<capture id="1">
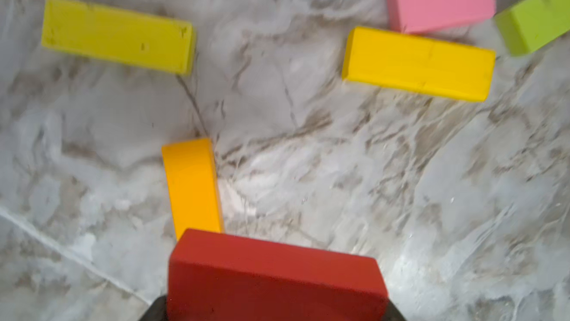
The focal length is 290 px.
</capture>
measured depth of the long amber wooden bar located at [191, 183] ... 7.4 in
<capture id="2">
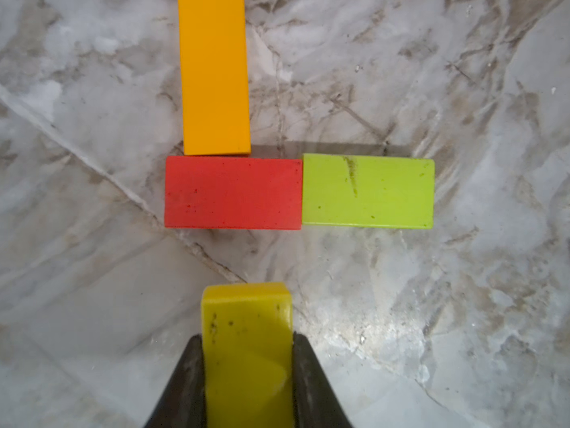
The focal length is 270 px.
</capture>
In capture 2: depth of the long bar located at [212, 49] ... 4.8 in
